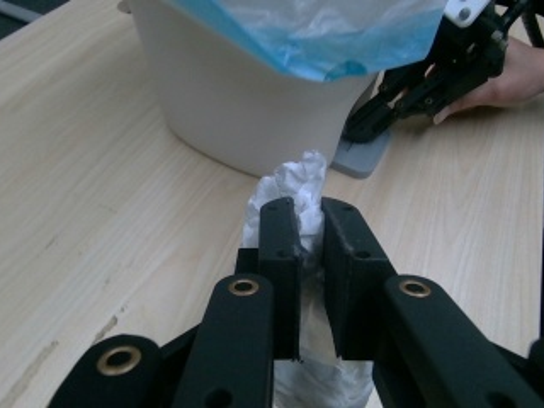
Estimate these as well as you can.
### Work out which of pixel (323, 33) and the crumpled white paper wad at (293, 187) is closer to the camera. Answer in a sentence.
The crumpled white paper wad at (293, 187) sits closer.

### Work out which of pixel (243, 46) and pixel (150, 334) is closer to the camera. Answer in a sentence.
Pixel (243, 46) sits closer.

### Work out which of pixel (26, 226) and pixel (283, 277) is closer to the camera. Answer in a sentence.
Pixel (283, 277) sits closer.

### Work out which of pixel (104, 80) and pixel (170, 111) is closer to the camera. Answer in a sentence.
Pixel (170, 111) sits closer.

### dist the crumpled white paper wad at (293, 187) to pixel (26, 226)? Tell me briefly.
Close to 253mm.

